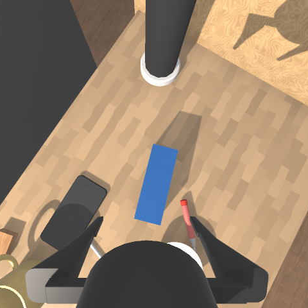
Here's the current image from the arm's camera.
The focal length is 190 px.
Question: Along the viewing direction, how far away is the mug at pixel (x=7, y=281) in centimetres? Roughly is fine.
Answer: 29cm

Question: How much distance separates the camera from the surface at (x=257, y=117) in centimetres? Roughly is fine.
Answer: 44cm

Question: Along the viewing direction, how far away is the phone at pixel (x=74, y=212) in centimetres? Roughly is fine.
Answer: 38cm

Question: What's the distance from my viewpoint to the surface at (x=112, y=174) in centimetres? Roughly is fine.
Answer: 40cm

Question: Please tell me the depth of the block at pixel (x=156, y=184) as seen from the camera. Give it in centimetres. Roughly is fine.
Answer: 35cm

